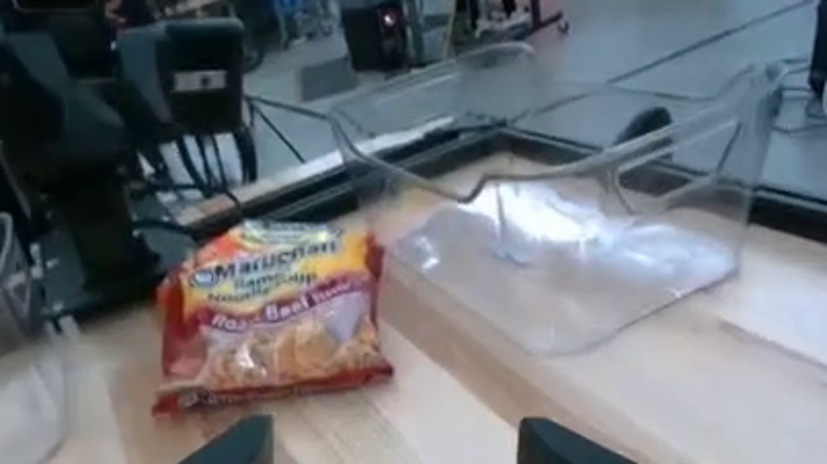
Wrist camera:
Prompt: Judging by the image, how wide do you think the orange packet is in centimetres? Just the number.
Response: 14.0

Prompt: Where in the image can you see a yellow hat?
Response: can't see any yellow hat

